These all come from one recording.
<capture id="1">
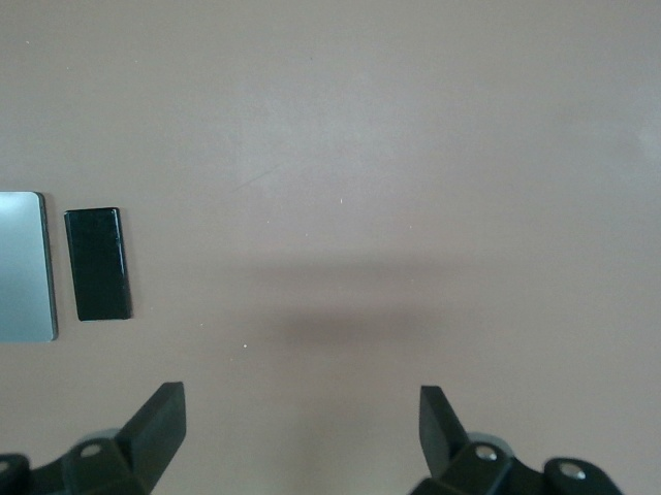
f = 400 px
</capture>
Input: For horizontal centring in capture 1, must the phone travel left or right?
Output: right
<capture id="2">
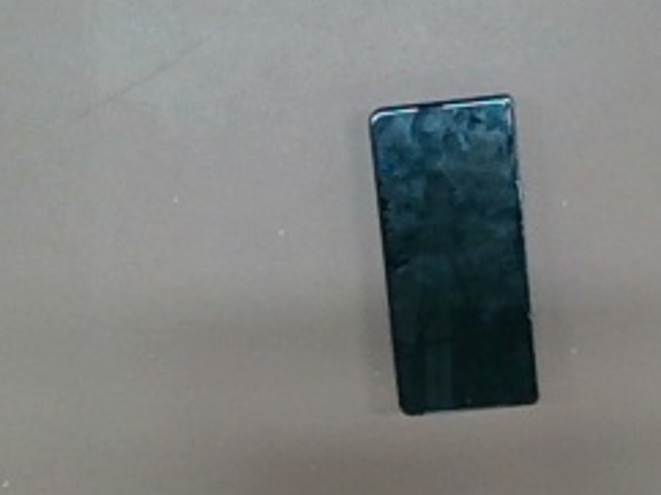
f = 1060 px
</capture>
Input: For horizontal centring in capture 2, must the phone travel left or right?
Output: left
